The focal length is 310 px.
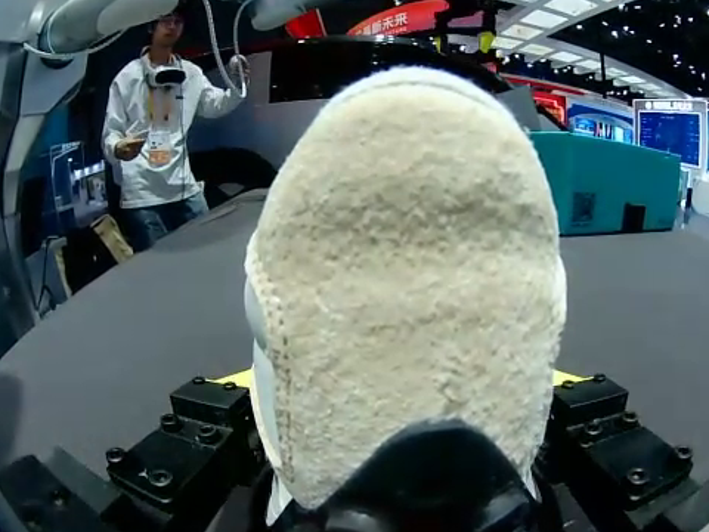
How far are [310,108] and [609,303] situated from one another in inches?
99.93

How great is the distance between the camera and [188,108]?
101.6 centimetres

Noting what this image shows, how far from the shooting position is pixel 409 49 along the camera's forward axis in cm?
212.4

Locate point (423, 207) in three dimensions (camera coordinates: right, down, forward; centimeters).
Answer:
(1.1, -1.0, 5.0)

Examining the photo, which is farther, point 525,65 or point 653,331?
point 525,65

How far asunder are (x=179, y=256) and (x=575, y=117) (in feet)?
22.265

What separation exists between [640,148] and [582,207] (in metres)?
0.153

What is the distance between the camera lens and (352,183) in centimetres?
5.1

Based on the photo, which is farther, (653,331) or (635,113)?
(635,113)

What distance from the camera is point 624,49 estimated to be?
3.418 metres

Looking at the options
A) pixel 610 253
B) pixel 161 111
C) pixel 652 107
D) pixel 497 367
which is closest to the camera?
pixel 497 367

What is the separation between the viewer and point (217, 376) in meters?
0.164

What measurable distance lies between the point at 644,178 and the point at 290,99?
2.570m

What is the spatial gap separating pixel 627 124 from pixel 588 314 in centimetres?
759.4

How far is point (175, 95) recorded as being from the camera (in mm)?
961

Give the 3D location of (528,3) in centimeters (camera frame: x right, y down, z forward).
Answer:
(303.1, -494.3, 361.9)

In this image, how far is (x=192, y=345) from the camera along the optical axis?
193 mm

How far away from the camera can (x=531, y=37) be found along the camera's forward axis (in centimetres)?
443.0

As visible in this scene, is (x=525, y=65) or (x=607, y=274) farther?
(x=525, y=65)

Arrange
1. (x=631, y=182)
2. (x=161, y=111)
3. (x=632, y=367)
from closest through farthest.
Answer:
(x=632, y=367) → (x=631, y=182) → (x=161, y=111)

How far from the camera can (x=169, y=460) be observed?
0.173 ft

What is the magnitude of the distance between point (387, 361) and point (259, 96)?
2775mm

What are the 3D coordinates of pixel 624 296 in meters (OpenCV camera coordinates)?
(0.225, 0.030, 0.192)
